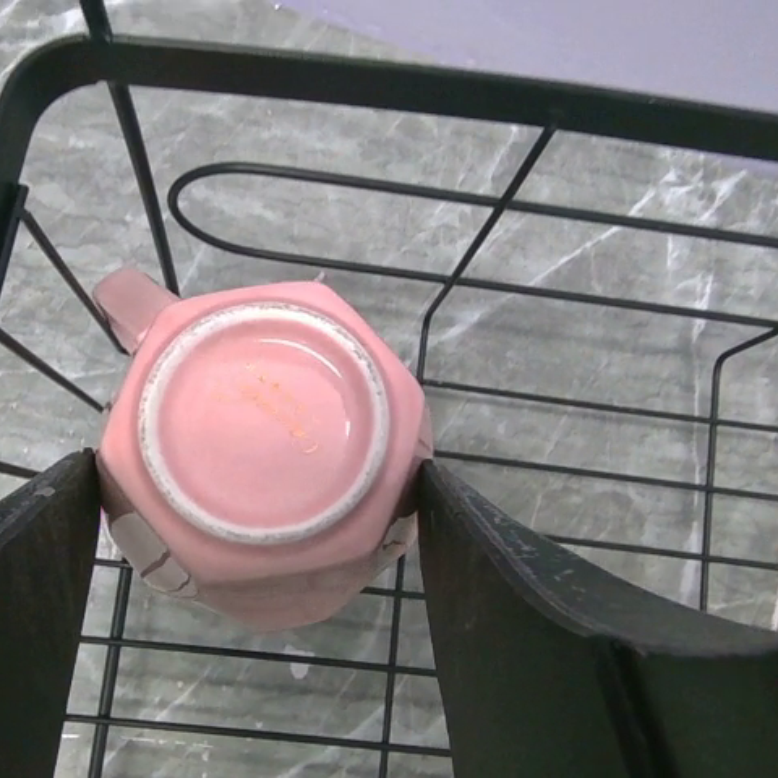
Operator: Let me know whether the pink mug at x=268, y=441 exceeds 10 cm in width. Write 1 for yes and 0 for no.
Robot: 0
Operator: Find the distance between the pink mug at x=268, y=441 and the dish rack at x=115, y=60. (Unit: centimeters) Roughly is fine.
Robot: 10 cm
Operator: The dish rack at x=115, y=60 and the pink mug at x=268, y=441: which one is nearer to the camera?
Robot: The pink mug
